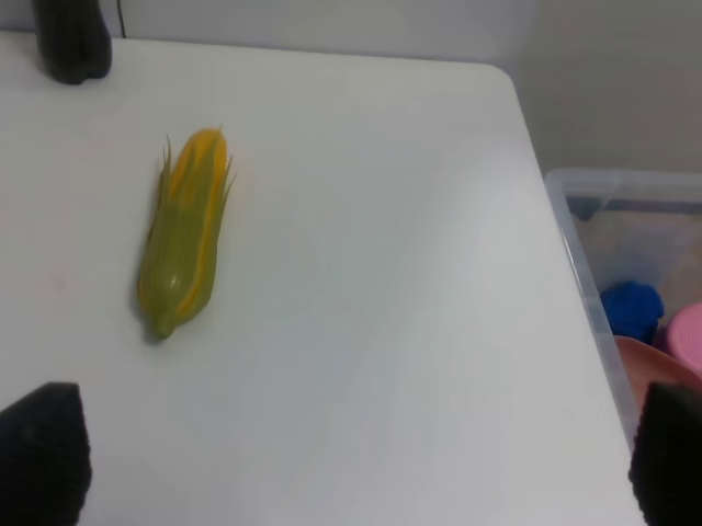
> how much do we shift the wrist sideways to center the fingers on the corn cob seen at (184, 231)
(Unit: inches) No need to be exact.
left by 5 in
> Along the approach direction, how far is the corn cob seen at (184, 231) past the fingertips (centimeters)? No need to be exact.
34 cm
